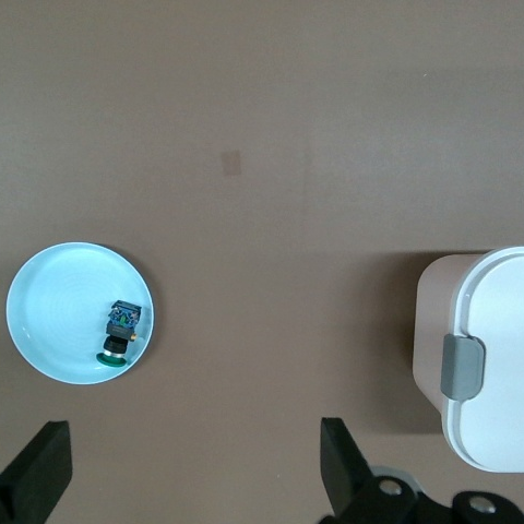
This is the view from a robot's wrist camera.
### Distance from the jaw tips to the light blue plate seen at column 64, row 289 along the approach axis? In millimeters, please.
381

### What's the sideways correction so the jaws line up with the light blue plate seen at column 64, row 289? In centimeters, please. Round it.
left 20

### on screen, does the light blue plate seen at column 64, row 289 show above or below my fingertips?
above

